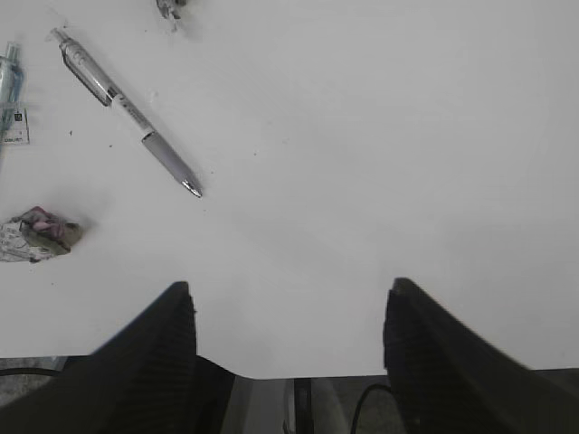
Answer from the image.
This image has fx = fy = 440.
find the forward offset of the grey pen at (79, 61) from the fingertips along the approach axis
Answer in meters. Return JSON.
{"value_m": 0.220}
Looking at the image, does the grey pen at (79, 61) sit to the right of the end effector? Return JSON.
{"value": false}
